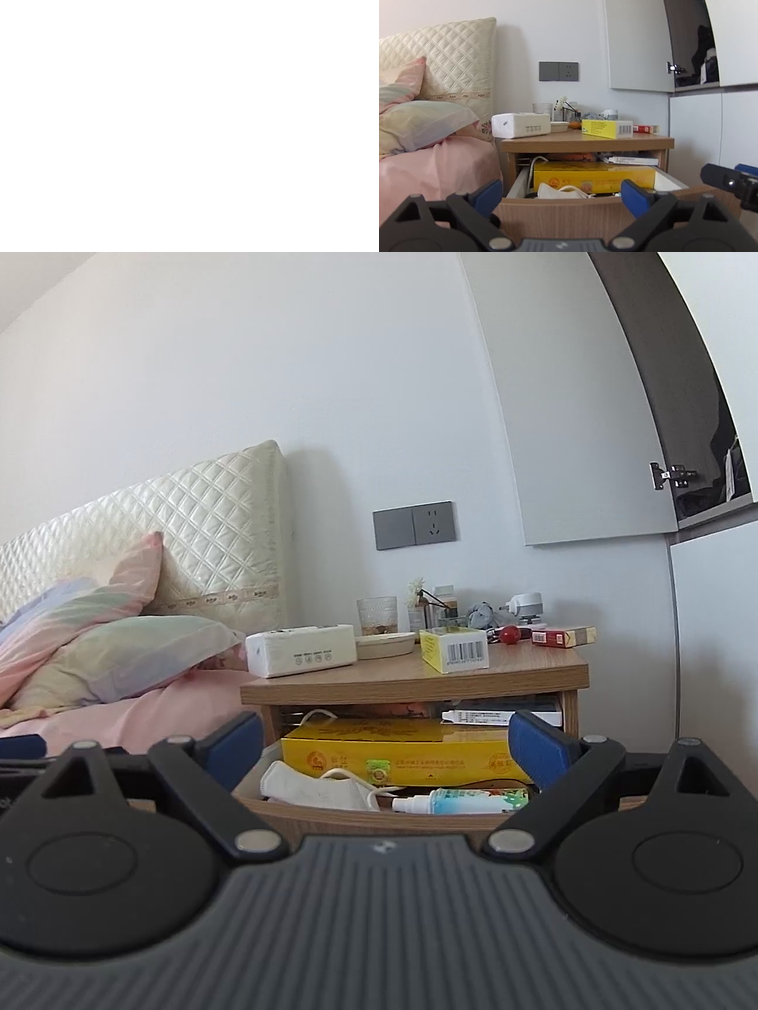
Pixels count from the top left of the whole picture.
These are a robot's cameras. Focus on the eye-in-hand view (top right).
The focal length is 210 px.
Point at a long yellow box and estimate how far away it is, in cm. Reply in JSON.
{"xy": [593, 175], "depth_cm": 43.3}
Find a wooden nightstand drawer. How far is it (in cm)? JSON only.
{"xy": [562, 213], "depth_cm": 20.3}
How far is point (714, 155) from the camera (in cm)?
65.7
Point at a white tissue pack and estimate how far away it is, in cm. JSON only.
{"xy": [521, 125], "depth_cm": 49.3}
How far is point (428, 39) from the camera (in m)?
0.679
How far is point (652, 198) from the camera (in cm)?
10.1
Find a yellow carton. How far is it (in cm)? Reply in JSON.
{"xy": [606, 128], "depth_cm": 48.8}
